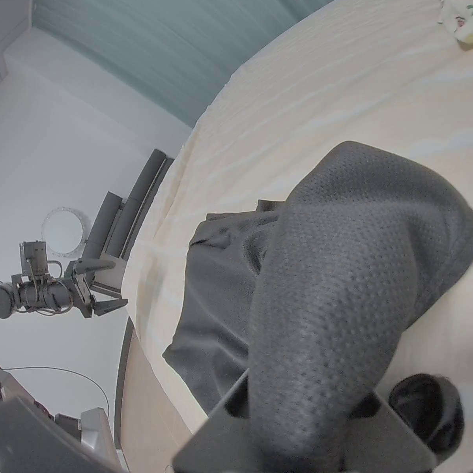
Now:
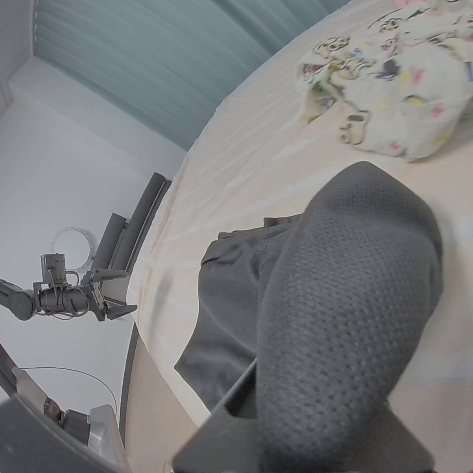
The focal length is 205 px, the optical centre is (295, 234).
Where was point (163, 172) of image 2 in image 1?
[163, 149]
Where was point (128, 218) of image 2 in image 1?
[125, 198]
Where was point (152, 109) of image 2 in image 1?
[155, 79]
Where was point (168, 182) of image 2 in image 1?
[170, 158]
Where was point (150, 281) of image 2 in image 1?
[154, 273]
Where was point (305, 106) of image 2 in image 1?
out of view
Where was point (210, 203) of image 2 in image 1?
[269, 155]
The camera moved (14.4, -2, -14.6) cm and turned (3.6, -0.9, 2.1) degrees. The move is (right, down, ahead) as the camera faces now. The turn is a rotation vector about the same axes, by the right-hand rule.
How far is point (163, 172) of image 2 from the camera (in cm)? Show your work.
In image 1: (163, 149)
Lens distortion: too large to triangulate
Depth ≈ 213.1 cm
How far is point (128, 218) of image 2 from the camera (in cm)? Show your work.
In image 1: (125, 198)
Lens distortion: too large to triangulate
Depth ≈ 190.1 cm
